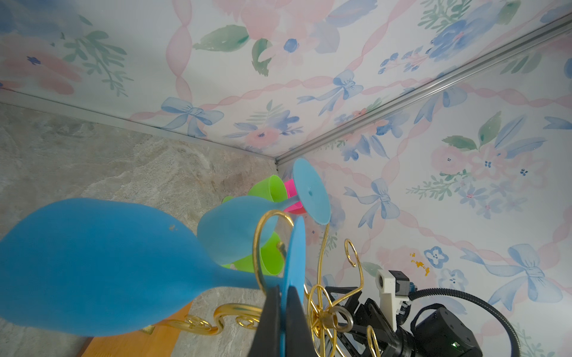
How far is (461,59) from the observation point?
580 mm

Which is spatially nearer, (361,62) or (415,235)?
(361,62)

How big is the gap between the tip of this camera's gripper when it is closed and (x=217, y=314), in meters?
0.168

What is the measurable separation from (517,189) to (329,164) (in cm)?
55.1

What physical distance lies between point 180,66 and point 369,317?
54.4 cm

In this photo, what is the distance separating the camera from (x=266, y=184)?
1.567 feet

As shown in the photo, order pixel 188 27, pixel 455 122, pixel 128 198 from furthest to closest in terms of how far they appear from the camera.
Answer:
pixel 455 122 > pixel 128 198 > pixel 188 27

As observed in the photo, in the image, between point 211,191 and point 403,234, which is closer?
point 211,191

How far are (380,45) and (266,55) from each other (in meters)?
0.261

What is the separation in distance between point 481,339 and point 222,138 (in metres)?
0.956

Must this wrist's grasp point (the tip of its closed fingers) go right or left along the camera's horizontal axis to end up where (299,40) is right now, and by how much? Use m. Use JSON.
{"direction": "right", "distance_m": 0.035}

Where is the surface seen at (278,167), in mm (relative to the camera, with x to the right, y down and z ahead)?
(-15, -70, 934)

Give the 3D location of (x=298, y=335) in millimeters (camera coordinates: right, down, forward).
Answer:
(5, 46, 65)

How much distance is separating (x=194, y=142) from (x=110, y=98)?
0.194m

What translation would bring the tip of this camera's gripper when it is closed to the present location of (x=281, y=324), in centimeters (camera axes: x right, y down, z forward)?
(0.1, 0.1, -1.6)

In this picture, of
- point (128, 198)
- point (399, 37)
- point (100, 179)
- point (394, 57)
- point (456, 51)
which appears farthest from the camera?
point (456, 51)

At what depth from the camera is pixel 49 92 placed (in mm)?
316

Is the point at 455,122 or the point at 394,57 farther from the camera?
the point at 455,122

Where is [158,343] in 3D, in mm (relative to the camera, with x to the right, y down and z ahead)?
(-200, 242, 324)

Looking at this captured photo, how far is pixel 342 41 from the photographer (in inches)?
15.86

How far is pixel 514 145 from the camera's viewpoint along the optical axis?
56.9 centimetres

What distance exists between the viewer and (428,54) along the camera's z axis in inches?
20.49

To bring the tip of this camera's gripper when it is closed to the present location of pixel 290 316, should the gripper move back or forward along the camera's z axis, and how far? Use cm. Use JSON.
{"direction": "back", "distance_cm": 2.1}

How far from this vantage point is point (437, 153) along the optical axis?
0.661 m

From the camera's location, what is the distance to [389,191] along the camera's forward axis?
72.8 centimetres

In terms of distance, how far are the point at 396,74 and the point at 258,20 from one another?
44.5cm

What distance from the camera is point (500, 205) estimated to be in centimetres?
57.8
